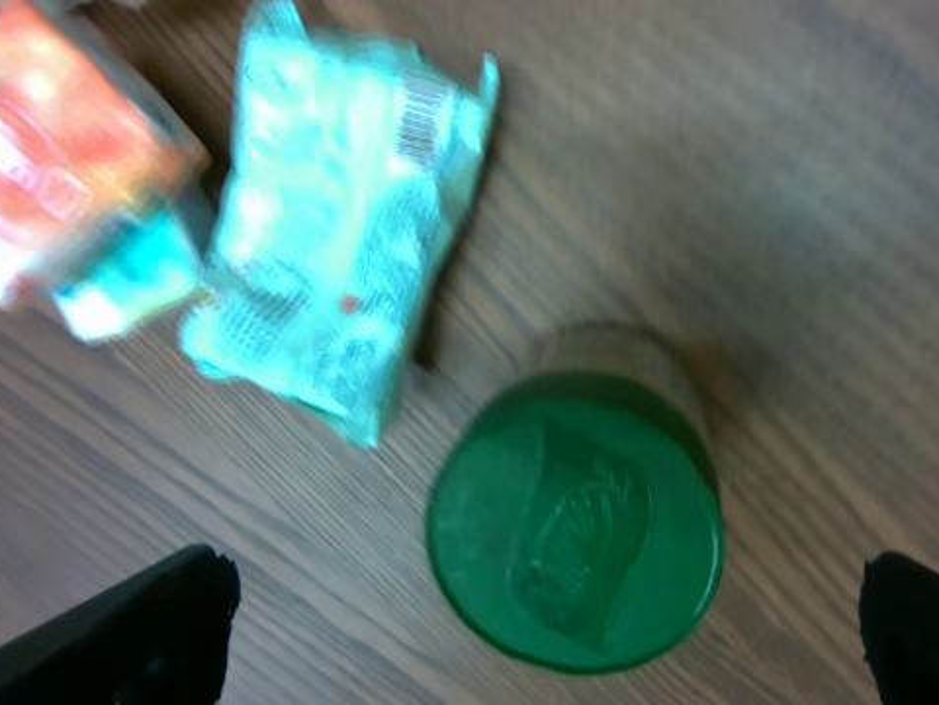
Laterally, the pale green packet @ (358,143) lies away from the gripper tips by 6 centimeters left.
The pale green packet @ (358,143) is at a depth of 19 centimeters.
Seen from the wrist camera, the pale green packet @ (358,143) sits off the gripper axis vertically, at 5 centimeters up.
